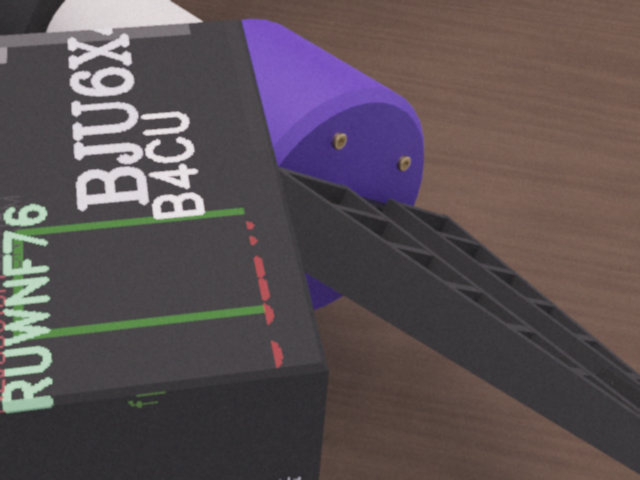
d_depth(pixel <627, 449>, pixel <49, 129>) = 8.7 cm
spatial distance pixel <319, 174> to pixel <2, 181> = 16.7 cm
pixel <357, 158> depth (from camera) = 31.9 cm
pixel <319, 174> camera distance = 31.1 cm
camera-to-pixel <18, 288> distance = 13.7 cm
